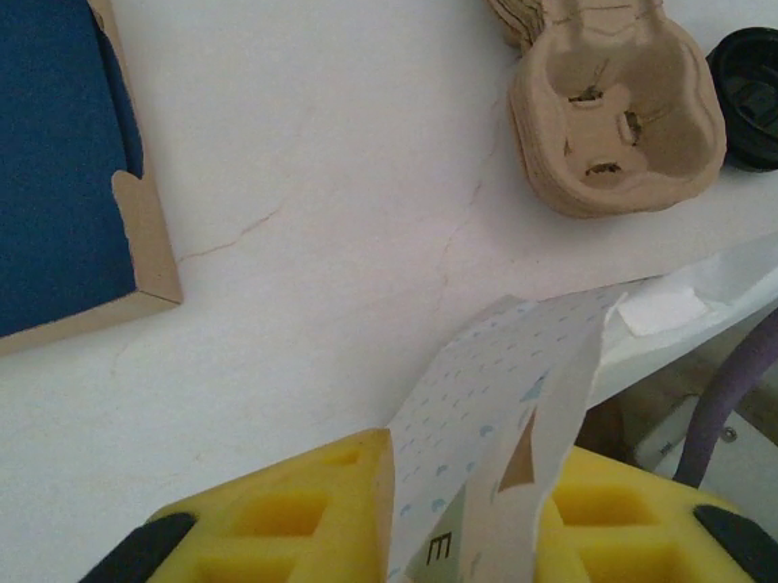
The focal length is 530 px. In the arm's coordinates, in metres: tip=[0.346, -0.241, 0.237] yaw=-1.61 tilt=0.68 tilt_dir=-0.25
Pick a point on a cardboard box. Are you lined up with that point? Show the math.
Cardboard box: at (88, 265)
Spot straight below the gripper: (381, 400)
Offset right in the image ≈ -0.161 m
Offset up in the image ≈ 0.074 m
Image right, in the arm's axes = (cos(yaw), sin(yaw)) = (cos(-1.61), sin(-1.61)) = (-0.039, -0.999)
Image up, in the arm's axes = (-sin(yaw), cos(yaw)) = (0.999, -0.039)
Move = offset right × image right + offset up × image up = -0.161 × (-0.039, -0.999) + 0.074 × (0.999, -0.039) = (0.080, 0.158) m
New position = tip + move = (0.346, -0.241) + (0.080, 0.158) = (0.426, -0.083) m
Distance to move = √(0.080² + 0.158²) = 0.177 m
Lined up (within 0.02 m)? 0.177 ≥ 0.02, so no
